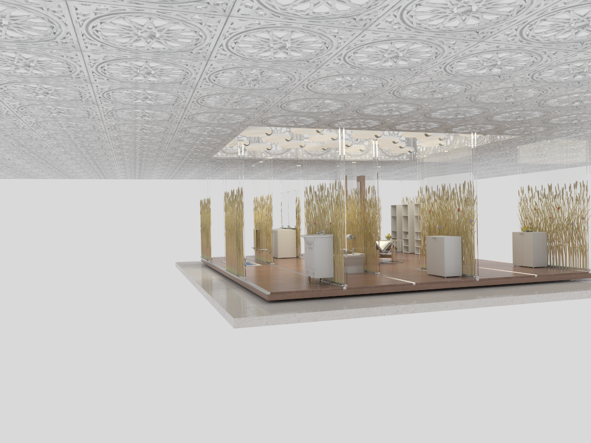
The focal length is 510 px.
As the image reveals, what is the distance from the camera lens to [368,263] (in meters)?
10.1

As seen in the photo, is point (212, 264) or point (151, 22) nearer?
point (151, 22)

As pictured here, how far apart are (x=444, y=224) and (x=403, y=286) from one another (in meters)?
1.98

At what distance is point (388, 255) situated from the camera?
12.7m

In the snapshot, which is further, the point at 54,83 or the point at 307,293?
the point at 307,293

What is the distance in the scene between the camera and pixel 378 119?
29.0 feet

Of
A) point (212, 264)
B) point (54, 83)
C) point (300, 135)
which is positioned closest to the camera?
point (54, 83)

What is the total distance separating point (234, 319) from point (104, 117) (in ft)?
13.3

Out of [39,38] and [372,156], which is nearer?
[39,38]

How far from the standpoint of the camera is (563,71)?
6.07 metres

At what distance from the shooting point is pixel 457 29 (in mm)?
4640

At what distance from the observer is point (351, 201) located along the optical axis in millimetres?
10771

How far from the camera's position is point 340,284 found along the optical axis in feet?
26.9

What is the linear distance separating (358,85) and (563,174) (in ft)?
19.1

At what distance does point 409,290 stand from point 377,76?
12.5ft

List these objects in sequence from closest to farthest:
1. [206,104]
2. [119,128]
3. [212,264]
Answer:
[206,104] → [119,128] → [212,264]

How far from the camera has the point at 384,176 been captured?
21491 millimetres

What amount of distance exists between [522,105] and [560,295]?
10.1 feet

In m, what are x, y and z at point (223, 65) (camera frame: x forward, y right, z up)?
(5.57, -0.79, 1.70)

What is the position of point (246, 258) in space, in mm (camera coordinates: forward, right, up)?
(14755, -1406, -1057)

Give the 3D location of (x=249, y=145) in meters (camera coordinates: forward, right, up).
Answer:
(13.50, -1.23, 2.00)

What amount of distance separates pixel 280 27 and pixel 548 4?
2201 millimetres

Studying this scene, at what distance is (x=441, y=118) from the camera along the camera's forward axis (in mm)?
8867
